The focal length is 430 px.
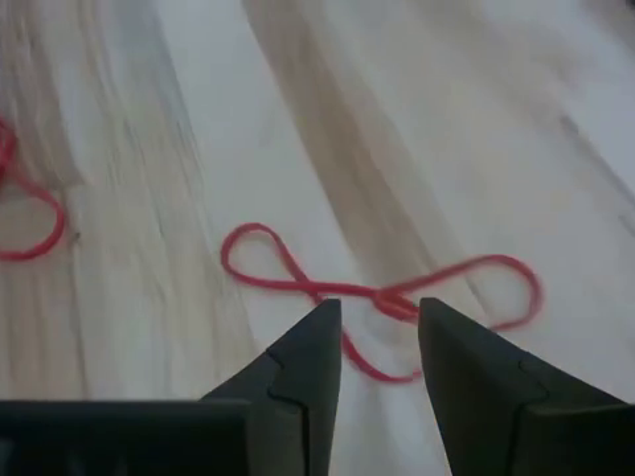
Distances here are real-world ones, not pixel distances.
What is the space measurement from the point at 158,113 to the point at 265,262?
0.090m

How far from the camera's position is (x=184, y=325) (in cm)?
15.1

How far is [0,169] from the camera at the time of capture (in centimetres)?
18.0

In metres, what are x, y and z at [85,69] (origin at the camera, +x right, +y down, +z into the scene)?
(-0.109, -0.080, 0.208)

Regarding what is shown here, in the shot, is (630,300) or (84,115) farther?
(84,115)

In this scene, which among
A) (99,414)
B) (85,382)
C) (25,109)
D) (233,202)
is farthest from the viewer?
(25,109)

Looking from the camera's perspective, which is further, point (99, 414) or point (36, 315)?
point (36, 315)

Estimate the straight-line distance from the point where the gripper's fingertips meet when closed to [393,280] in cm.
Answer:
5.4

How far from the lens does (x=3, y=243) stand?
0.164 meters

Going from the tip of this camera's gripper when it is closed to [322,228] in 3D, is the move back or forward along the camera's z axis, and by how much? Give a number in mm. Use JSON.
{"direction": "forward", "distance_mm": 62}

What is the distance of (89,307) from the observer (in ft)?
0.503

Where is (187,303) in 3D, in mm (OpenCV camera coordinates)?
(-46, 23, 155)

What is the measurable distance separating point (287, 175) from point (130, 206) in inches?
2.50

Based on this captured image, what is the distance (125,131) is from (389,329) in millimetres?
140

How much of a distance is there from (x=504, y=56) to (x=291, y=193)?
143mm

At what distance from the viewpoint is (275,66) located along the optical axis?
8.40 inches

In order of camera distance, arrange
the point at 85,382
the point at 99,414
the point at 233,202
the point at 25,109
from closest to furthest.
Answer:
the point at 99,414 → the point at 85,382 → the point at 233,202 → the point at 25,109

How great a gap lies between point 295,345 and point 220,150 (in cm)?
13.0

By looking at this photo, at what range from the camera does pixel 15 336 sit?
14.8 cm

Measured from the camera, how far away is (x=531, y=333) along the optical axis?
15.2 cm

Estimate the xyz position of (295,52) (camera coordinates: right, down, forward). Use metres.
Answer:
(-0.011, -0.094, 0.219)

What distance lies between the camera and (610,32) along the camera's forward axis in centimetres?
23.7

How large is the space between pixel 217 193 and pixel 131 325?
0.060 meters

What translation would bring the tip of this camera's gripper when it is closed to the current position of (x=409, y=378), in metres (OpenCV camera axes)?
(0.015, 0.028, 0.035)

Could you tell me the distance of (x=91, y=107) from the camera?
19.7cm

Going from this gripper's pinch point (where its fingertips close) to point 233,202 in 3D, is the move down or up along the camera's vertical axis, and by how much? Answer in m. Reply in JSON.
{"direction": "up", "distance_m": 0.034}
